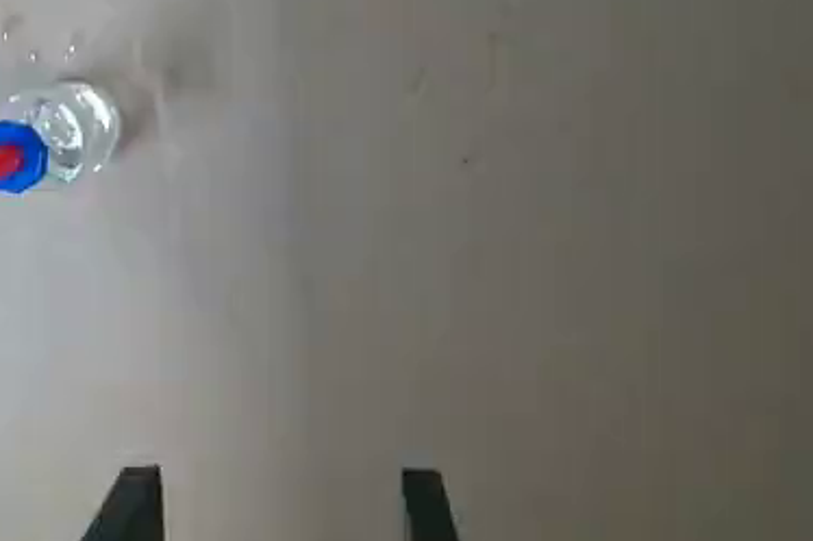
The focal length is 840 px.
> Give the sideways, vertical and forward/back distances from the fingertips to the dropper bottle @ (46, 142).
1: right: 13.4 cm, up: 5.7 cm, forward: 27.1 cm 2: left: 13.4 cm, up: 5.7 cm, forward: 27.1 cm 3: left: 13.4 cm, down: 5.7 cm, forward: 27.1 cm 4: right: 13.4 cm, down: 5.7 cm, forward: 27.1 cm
2: left: 13.4 cm, up: 5.7 cm, forward: 27.1 cm
